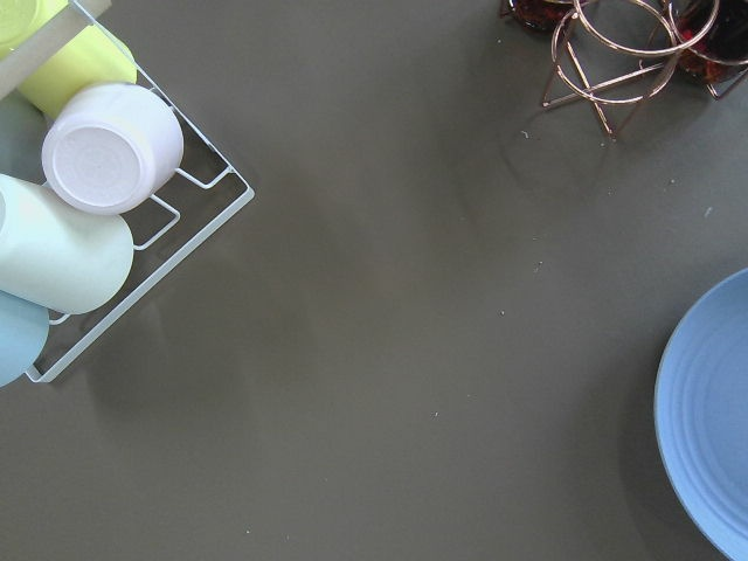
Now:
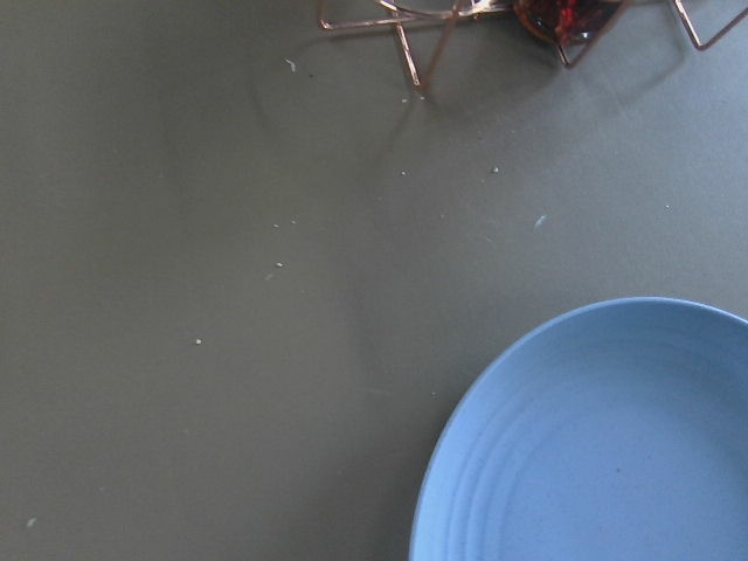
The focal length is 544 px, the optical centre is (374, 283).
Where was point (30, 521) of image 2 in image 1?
[436, 413]
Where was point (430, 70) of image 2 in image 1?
[617, 120]
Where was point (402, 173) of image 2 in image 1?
[608, 193]
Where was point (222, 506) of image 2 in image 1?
[532, 403]
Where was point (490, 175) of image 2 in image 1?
[669, 186]
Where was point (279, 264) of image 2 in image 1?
[541, 262]
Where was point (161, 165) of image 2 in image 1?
[460, 212]
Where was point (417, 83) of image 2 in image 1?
[610, 132]
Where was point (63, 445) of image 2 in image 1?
[440, 376]
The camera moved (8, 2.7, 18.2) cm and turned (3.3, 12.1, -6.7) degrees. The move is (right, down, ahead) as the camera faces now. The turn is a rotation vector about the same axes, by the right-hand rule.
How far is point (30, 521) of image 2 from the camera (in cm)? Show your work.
Match in image 1: (436, 413)
Lens distortion: small
Without the rotation = (436, 413) rotated by (-3.3, -12.1, 6.7) degrees = (303, 447)
Shift in x = 303 - 30 = 273 px
Pixels from centre = 303 - 374 = -71 px
Depth = (focal length × move right - pixels from centre × move ahead) / shift = (544 × 8 - (-71) × 18.2) / 273 = (4352 - (-1292.2)) / 273 = 5644.2 / 273 = 20.7 cm
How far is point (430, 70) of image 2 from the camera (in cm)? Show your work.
Match in image 1: (617, 120)
Lens distortion: small
Without the rotation = (617, 120) rotated by (-3.3, -12.1, 6.7) degrees = (501, 184)
Shift in y = 184 - 70 = 114 px
Pixels from centre = 184 - 283 = -99 px
Depth = (focal length × move down - pixels from centre × move ahead) / shift = (544 × 2.7 - (-99) × 18.2) / 114 = (1468.8 - (-1801.8)) / 114 = 3270.6 / 114 = 28.7 cm
